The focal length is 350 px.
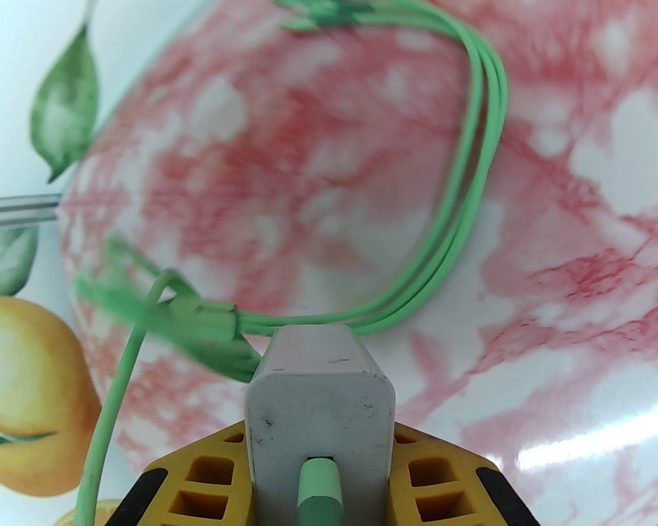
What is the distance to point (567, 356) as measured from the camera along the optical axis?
0.091 metres

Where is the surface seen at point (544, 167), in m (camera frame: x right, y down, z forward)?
(0.072, -0.031, 0.090)

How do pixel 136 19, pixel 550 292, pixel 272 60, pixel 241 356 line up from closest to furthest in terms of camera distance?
pixel 550 292
pixel 241 356
pixel 272 60
pixel 136 19

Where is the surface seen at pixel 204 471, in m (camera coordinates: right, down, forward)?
(-0.025, 0.046, 0.063)

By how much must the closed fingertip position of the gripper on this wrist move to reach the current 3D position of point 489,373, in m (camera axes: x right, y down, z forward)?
(0.066, -0.007, 0.016)

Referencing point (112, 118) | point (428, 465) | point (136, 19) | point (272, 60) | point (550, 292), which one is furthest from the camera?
point (112, 118)

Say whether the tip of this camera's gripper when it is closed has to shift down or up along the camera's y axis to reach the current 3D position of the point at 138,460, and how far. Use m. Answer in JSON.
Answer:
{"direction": "down", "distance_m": 0.182}

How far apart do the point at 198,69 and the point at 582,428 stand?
256 millimetres

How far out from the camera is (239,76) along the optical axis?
0.497 feet

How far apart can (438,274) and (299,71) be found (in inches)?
4.00

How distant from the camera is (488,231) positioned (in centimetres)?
10.3

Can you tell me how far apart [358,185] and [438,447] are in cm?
9.3

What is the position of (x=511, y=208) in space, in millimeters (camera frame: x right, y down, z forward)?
(62, -18, 98)

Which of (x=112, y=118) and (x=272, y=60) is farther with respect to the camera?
(x=112, y=118)

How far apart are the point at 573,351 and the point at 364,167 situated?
4.01 inches

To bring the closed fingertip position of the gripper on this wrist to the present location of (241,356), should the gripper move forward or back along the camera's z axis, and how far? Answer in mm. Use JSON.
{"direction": "forward", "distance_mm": 27}

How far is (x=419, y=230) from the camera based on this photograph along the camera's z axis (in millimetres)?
117

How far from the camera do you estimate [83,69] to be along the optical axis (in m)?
0.197

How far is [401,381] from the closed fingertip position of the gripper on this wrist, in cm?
5.1

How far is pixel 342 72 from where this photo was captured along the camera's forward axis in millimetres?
123

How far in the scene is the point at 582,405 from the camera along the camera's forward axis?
0.288 ft

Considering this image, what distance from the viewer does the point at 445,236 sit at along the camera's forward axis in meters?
0.112

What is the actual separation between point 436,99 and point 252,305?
12.1 centimetres

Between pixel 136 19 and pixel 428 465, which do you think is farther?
pixel 136 19

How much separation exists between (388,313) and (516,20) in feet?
0.404

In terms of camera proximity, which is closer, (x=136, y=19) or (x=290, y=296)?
(x=290, y=296)

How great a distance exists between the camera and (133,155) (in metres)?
0.213
